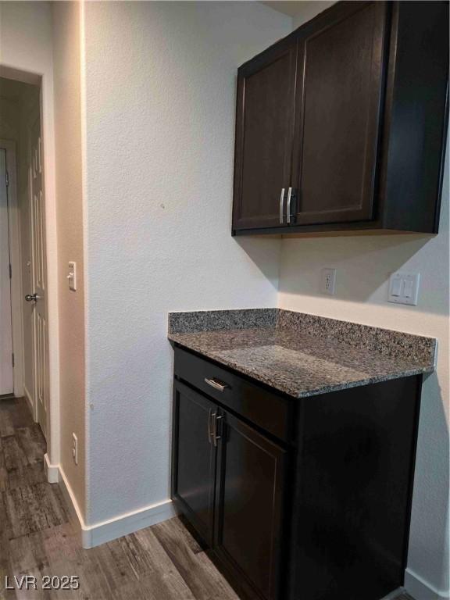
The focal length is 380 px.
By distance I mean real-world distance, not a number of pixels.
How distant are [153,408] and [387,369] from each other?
3.37 ft

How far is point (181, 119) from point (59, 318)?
45.1 inches

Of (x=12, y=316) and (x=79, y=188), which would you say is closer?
(x=79, y=188)

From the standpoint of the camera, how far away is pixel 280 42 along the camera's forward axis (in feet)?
4.92

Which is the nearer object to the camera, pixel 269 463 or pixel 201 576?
pixel 269 463

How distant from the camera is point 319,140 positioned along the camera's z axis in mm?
1363

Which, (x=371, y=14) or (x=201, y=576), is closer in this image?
(x=371, y=14)

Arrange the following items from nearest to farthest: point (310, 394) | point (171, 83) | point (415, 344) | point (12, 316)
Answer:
1. point (310, 394)
2. point (415, 344)
3. point (171, 83)
4. point (12, 316)

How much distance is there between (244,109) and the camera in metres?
1.74

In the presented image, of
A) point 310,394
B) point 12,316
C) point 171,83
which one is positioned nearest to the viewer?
point 310,394

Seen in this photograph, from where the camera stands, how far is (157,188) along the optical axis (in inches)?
64.9

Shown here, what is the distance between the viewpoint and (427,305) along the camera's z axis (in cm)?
135

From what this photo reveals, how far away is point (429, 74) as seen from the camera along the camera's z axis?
1188 millimetres

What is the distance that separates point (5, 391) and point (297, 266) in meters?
2.69

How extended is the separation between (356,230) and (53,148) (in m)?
1.52

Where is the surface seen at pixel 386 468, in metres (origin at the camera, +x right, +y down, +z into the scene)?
(0.56, 0.58, 1.33)

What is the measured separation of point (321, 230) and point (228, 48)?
3.33ft

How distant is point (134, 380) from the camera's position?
1.69 m

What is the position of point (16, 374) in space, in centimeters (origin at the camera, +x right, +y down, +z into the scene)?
(-174, 62, 319)

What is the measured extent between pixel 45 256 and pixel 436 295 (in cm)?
184

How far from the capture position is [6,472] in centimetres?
218

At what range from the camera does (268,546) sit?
1190 millimetres

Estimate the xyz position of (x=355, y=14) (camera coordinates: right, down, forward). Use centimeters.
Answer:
(41, -90, 121)
